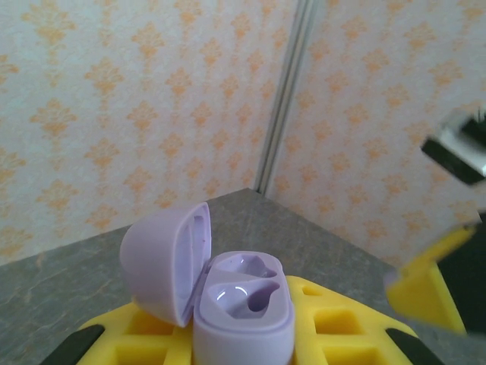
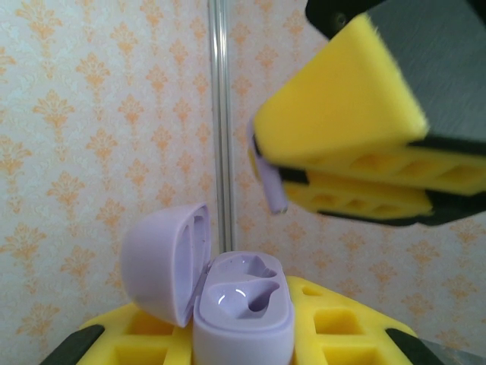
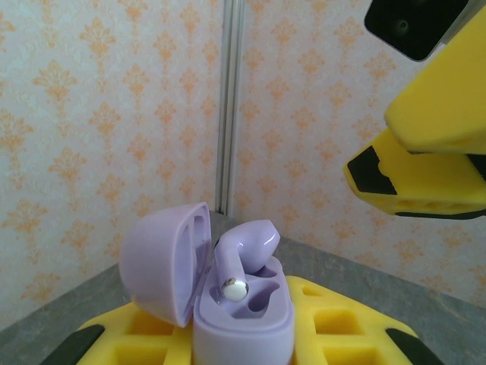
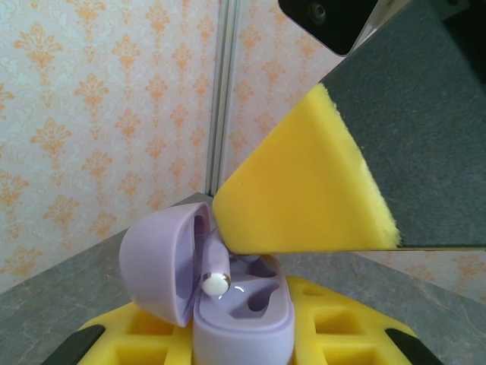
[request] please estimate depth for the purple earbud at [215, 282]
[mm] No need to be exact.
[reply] 61 mm.
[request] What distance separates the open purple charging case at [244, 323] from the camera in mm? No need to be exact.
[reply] 53 mm.
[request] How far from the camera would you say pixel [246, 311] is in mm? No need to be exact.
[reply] 64 mm.
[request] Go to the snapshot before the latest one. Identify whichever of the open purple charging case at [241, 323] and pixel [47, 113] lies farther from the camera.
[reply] Pixel [47, 113].
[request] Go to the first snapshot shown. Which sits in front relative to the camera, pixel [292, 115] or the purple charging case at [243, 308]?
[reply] The purple charging case at [243, 308].
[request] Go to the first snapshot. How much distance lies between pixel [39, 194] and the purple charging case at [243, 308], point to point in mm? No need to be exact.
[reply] 489 mm.
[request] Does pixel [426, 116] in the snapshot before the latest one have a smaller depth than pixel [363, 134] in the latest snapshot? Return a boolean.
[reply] False
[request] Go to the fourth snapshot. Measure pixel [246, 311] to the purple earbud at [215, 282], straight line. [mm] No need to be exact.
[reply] 10 mm.
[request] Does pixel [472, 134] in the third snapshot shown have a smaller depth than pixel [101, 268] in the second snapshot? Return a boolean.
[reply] True
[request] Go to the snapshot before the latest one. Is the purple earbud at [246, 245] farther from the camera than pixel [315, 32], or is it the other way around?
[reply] Pixel [315, 32].
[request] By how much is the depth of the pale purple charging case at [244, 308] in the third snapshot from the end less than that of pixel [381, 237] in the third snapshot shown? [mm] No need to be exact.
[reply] 610 mm.
